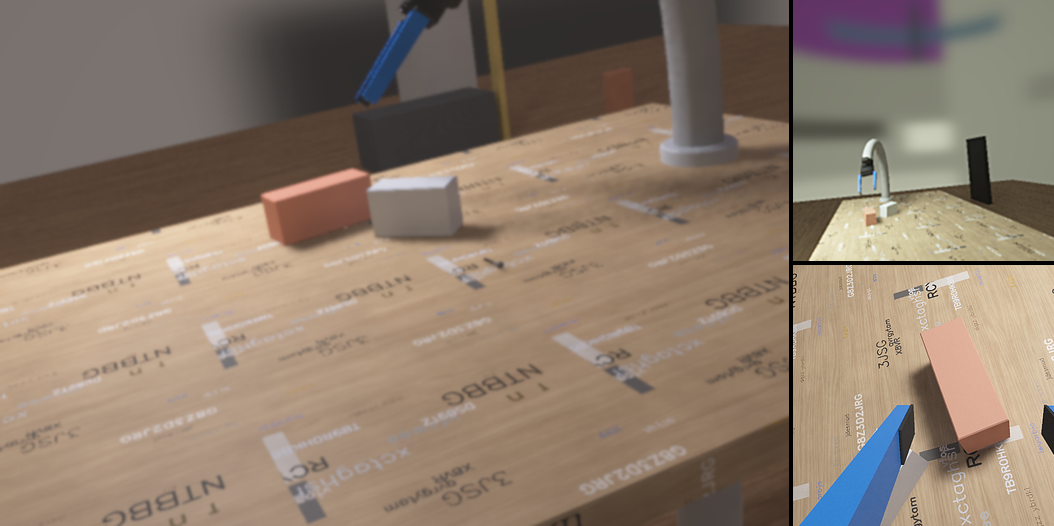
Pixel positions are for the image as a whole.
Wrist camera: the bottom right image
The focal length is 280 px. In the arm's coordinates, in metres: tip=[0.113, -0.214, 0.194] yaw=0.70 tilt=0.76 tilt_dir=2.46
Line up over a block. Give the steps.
Block: pixel (966, 386)
Where the gripper would land, going straight down: (994, 464)
Offset right in the image ≈ -0.019 m
Offset up in the image ≈ 0.060 m
Image right, in the arm's axes = (cos(yaw), sin(yaw)) = (cos(0.70), sin(0.70)) = (0.765, 0.644)
Image up, in the arm's axes = (-sin(yaw), cos(yaw)) = (-0.644, 0.765)
Move = offset right * image right + offset up * image up = -0.019 * (0.765, 0.644) + 0.060 * (-0.644, 0.765) = (-0.053, 0.034) m
Goal = tip + move = (0.113, -0.214) + (-0.053, 0.034) = (0.060, -0.180) m
Distance to move = sqrt((-0.053)^2 + 0.034^2) = 0.063 m
Lined up to begin with (within 0.02 m)? 0.063 >= 0.02, so no
